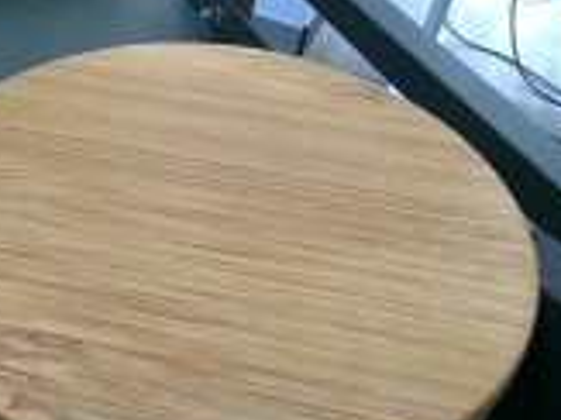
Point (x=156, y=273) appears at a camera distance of 2.5 inches.
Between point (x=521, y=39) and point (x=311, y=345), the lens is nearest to point (x=311, y=345).
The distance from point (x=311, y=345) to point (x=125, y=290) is 0.6 inches.
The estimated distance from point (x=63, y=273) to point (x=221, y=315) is 0.5 inches.
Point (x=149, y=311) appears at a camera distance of 2.4 inches.
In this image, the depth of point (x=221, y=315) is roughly 2.4 inches.
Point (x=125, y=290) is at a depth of 2.4 inches.
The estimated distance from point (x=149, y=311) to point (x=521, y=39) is 82.0 inches.
